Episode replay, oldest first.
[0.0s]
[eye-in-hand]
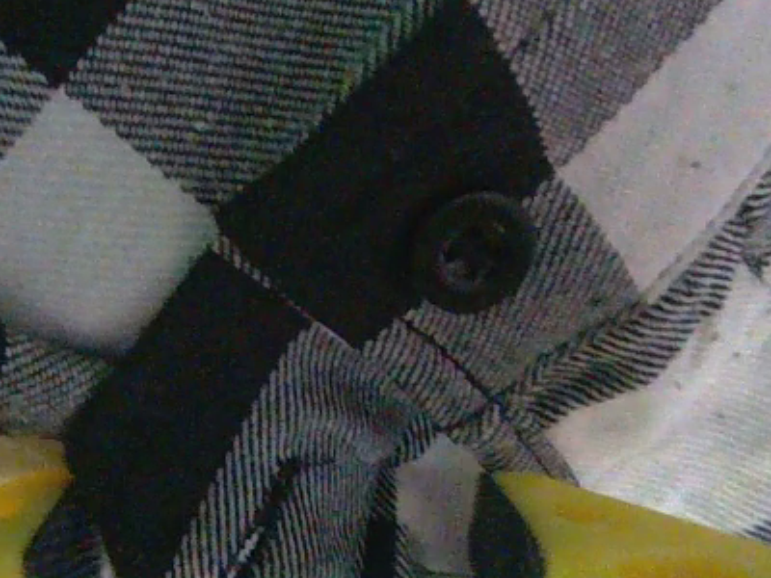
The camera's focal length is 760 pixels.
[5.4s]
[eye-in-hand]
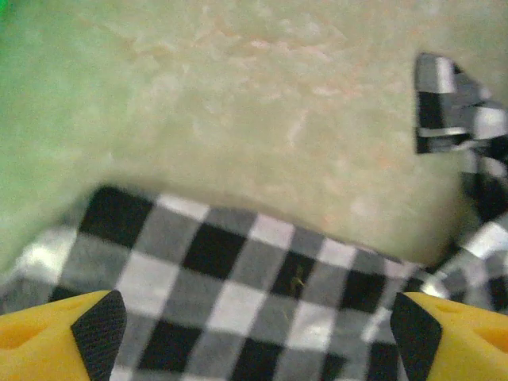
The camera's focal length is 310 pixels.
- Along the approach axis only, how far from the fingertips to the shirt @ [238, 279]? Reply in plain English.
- 11.8 centimetres ahead.
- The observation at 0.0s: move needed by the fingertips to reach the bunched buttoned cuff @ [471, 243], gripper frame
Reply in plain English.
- About 1.9 centimetres to the right, 3.2 centimetres up and 0.0 centimetres forward.
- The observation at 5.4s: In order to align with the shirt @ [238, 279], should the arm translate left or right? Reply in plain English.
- From what I can see, left.
